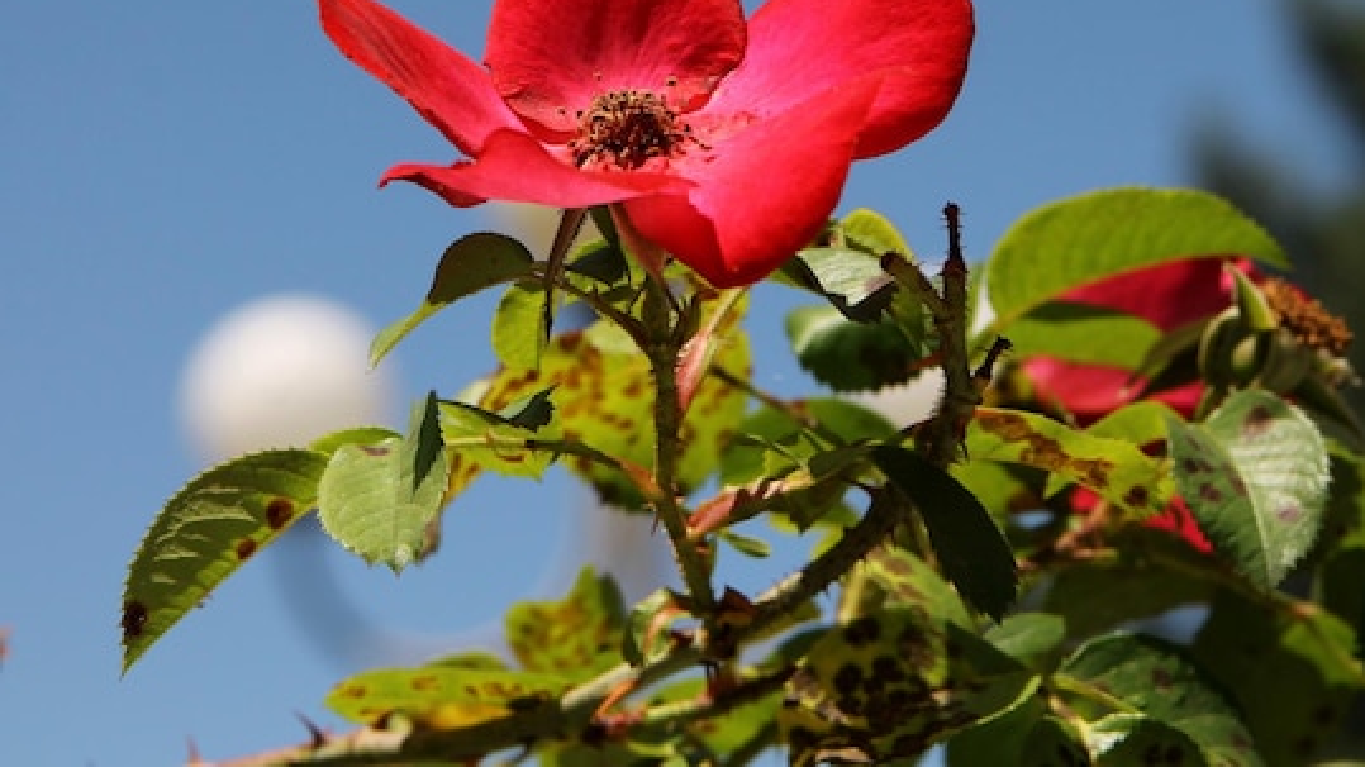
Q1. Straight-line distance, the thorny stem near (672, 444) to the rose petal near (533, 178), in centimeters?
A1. 4.5 cm

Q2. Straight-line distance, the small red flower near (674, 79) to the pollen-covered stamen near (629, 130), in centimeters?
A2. 1.2 cm

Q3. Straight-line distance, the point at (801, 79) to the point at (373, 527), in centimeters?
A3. 6.9 cm

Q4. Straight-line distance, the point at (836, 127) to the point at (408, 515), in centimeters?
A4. 6.2 cm

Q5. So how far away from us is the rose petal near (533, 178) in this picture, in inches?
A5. 13.3 in

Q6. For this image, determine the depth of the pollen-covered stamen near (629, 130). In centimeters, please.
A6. 37.3 cm

